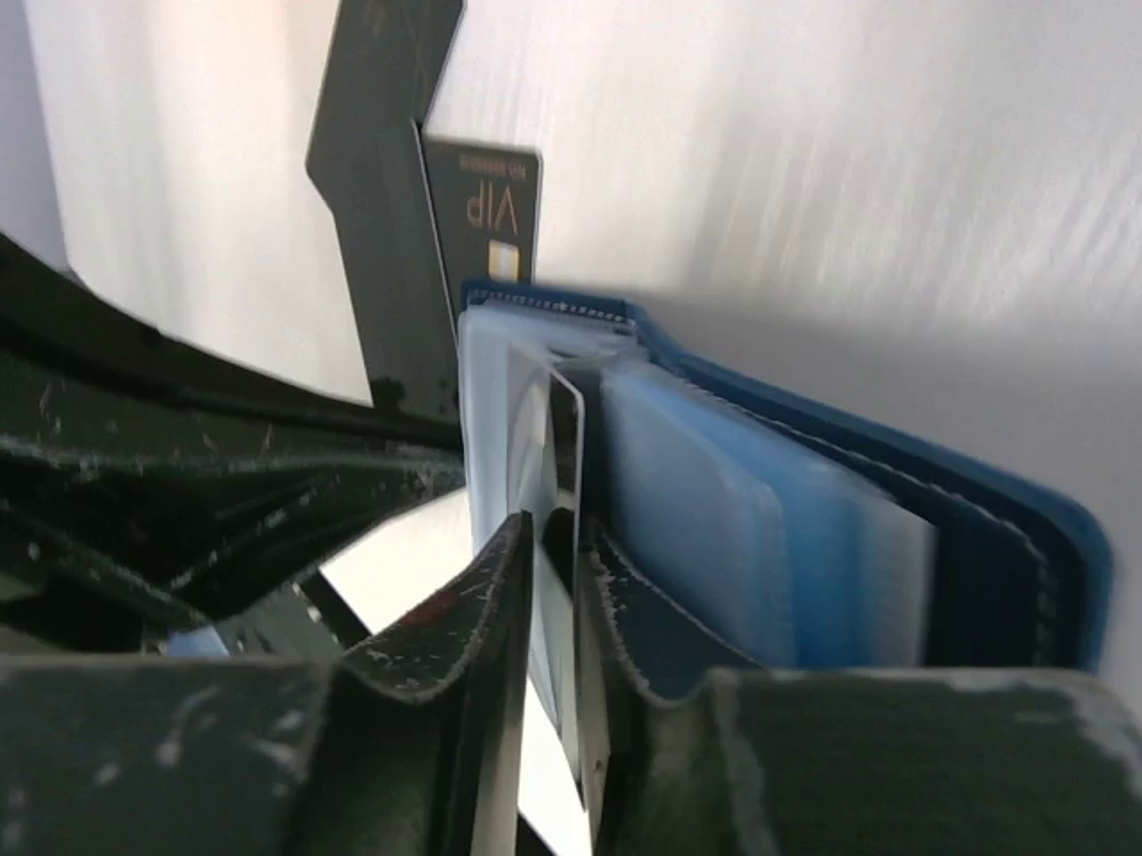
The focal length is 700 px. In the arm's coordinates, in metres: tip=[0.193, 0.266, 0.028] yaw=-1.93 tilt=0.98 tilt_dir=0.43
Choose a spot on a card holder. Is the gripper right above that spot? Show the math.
Card holder: at (989, 569)
Going straight down, the gripper lands at: (553, 528)
Error right in the picture ≈ 0.079 m
Error up in the picture ≈ 0.015 m, ignoring height (the point only appears below the landing spot because of the viewpoint)
Picture right, in the arm's axes = (cos(yaw), sin(yaw)) = (cos(-1.93), sin(-1.93)) = (-0.352, -0.936)
Picture up, in the arm's axes = (-sin(yaw), cos(yaw)) = (0.936, -0.352)
Move = error right * picture right + error up * picture up = 0.079 * (-0.352, -0.936) + 0.015 * (0.936, -0.352) = (-0.014, -0.079) m
Target = tip + move = (0.193, 0.266) + (-0.014, -0.079) = (0.179, 0.187) m
Distance to move = sqrt((-0.014)^2 + (-0.079)^2) = 0.080 m
Lined up (within 0.02 m)? 0.080 >= 0.02, so no
